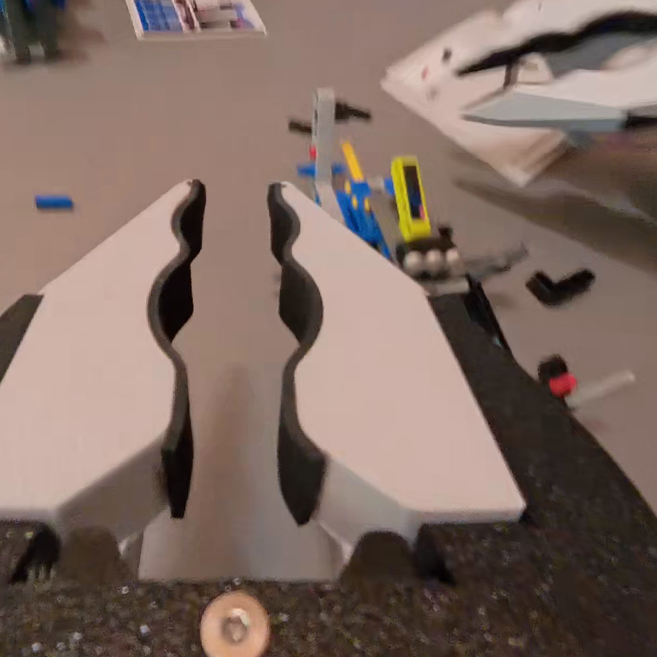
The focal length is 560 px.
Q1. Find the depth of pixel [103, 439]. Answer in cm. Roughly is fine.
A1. 7 cm.

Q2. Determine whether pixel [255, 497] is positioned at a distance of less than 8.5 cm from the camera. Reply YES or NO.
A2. NO.

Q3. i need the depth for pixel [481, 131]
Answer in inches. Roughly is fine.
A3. 13 in.

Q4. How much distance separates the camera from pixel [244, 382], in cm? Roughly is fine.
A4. 21 cm.

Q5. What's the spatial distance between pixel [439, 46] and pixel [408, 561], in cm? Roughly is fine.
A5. 37 cm.

